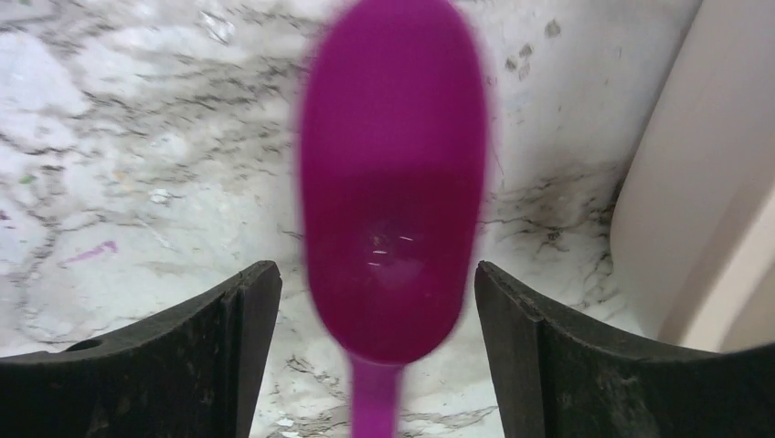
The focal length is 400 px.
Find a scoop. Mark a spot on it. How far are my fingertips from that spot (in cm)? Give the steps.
Where the fingertips would meet: at (375, 271), depth ≈ 14.9 cm
Scoop: at (393, 182), depth ≈ 15.6 cm
Ahead = object depth - fingertip depth = 15.6 - 14.9 = 0.7 cm
Right of the fingertips ≈ 0.7 cm
Down from the fingertips ≈ -3.4 cm
Total distance = sqrt(ahead^2 + right^2 + down^2) = sqrt(0.7^2 + 0.7^2 + (-3.4)^2) = 3.5 cm
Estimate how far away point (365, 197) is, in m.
0.157
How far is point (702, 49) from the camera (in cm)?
13.3
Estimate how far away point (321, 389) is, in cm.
20.5
